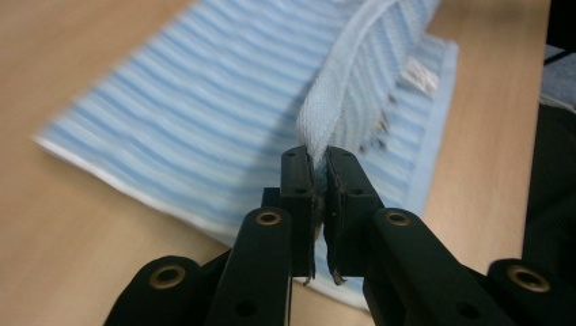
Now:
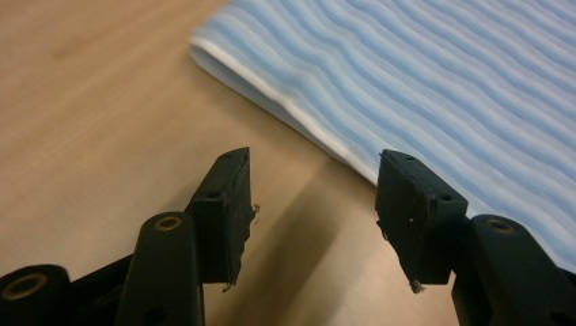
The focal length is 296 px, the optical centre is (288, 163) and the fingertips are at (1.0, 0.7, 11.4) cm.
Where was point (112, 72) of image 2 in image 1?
out of view
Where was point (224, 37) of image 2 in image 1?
[60, 136]
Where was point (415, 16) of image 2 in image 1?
[221, 87]
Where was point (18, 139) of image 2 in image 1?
out of view
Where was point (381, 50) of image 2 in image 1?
[189, 118]
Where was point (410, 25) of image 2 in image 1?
[217, 94]
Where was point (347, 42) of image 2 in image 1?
[161, 117]
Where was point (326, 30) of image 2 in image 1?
[144, 112]
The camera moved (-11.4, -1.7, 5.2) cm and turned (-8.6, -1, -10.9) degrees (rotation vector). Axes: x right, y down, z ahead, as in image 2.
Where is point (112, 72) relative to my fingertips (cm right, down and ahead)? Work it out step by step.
Same point in image 1: out of view, so can't triangulate
Depth by eye ≈ 14.1 cm
Right of the camera = (x - centre x) × depth / focal length = (112 - 288) × 14.1 / 296 = -8.4 cm
Down from the camera = (y - centre y) × depth / focal length = (72 - 163) × 14.1 / 296 = -4.3 cm
Offset = (right, down, depth) - fingertips = (-8.4, -4.3, 14.1) - (1.0, 0.7, 11.4) = (-9.4, -5.0, 2.7) cm
Would closing now pinch that exact spot? no
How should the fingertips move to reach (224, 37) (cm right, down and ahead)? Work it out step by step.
Same point in image 1: (60, 136)
Lens distortion: small
With the camera's turn undone = (60, 136) rotated by (8.6, 1, 10.9) degrees = (74, 47)
Disparity in x = 74 - 224 = -150 px
Pixels from centre = 74 - 288 = -214 px
Depth = (focal length × move right - pixels from centre × move ahead) / disparity = (296 × (-11.4) - (-214) × 5.2) / (-150) = (-3374.4 - (-1112.8)) / (-150) = -2261.6 / (-150) = 15.1 cm
Right of the camera = (x - centre x) × depth / focal length = (224 - 288) × 15.1 / 296 = -3.3 cm
Down from the camera = (y - centre y) × depth / focal length = (37 - 163) × 15.1 / 296 = -6.4 cm
Offset = (right, down, depth) - fingertips = (-3.3, -6.4, 15.1) - (1.0, 0.7, 11.4) = (-4.3, -7.1, 3.7) cm
Would closing now pinch that exact spot? no
